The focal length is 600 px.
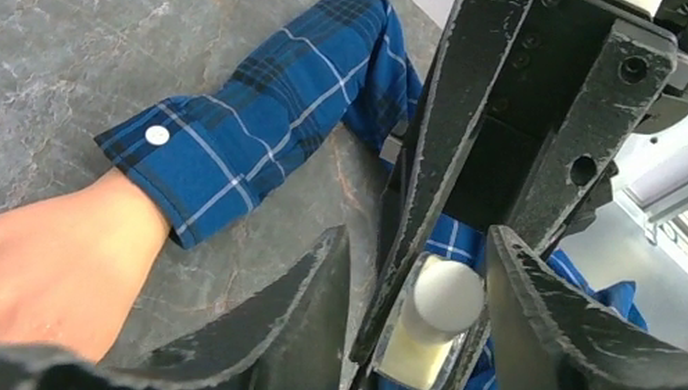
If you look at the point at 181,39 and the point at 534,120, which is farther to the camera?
the point at 181,39

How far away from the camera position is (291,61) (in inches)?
18.53

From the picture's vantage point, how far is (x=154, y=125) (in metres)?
0.364

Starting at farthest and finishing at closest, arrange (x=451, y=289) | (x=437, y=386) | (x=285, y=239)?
(x=285, y=239)
(x=437, y=386)
(x=451, y=289)

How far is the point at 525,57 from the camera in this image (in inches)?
7.26

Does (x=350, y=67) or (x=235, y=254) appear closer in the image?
(x=235, y=254)

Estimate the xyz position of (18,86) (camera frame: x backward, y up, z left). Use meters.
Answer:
(-0.387, 0.066, 0.194)

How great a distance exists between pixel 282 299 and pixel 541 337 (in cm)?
4.2

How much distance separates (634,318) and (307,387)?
51.9 centimetres

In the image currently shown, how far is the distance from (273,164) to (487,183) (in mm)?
218

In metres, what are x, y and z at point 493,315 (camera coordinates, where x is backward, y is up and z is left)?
(-0.121, -0.025, -0.031)

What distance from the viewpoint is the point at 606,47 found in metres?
0.159

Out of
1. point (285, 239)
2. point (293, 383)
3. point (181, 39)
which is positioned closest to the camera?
point (293, 383)

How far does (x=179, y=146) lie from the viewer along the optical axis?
0.363 metres

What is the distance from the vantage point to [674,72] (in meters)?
0.169

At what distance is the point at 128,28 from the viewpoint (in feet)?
1.497

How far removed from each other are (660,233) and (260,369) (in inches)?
33.96

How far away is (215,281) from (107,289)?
0.277ft

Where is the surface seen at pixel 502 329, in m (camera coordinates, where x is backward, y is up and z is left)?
(-0.107, -0.024, -0.029)

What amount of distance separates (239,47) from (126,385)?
49.3 cm

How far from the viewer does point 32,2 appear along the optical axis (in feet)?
1.385

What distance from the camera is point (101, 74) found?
423 mm

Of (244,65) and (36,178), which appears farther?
(244,65)
